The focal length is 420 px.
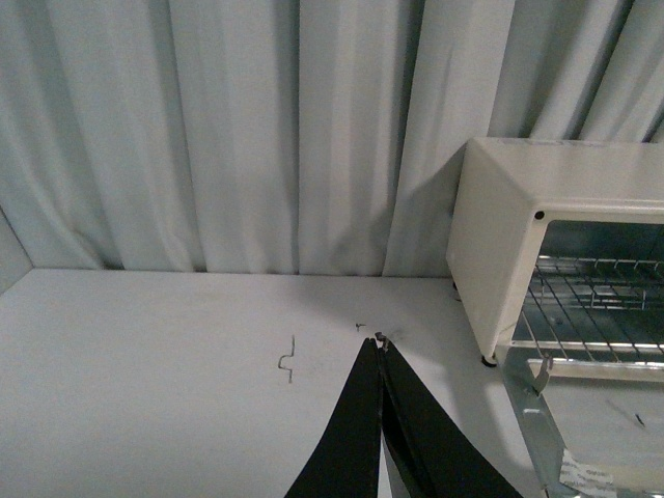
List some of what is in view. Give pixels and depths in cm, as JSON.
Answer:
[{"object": "oven", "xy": [519, 209], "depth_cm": 35.3}]

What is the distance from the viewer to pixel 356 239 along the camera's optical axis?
55.1 cm

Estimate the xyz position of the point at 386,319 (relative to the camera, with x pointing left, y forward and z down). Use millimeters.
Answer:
(-68, 512, 79)

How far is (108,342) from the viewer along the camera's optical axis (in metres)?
0.47

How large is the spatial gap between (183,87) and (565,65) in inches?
16.22

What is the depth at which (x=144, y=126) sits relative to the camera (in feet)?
1.53

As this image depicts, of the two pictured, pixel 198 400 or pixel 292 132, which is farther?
pixel 292 132

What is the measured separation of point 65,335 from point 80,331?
0.050 ft

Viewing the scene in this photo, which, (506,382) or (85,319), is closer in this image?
(506,382)

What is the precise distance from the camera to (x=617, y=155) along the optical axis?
443 mm

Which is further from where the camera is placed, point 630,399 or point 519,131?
point 519,131

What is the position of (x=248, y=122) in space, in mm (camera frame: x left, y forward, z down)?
(94, 466, -149)

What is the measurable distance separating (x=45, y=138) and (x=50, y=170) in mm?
41

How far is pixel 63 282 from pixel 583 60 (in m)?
0.69

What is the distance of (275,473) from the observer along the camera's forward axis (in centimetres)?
34.4

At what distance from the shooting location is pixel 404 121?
472mm

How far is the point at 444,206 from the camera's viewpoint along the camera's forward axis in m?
0.52

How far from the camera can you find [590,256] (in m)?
0.52
